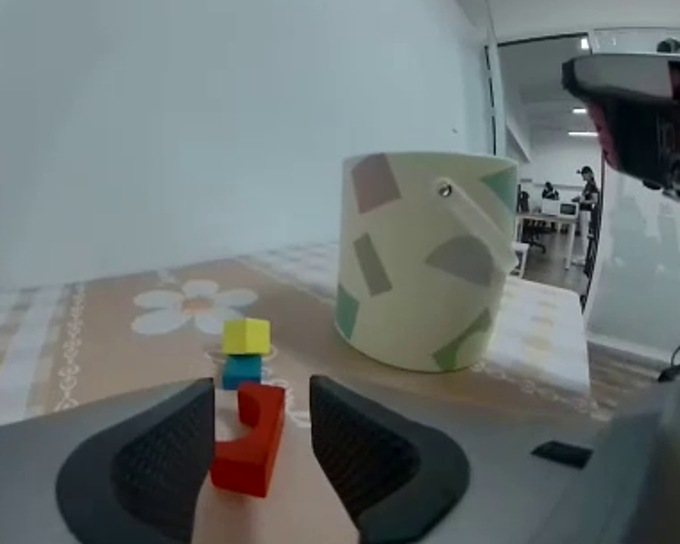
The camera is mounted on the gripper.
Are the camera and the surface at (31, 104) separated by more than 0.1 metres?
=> yes
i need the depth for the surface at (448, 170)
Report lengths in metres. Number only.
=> 0.195
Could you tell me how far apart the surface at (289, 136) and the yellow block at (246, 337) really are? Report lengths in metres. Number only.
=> 0.575
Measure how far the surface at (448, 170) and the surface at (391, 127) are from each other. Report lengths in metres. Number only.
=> 0.925
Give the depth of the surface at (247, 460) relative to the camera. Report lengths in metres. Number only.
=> 0.124
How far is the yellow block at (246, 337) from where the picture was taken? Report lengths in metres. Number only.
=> 0.212
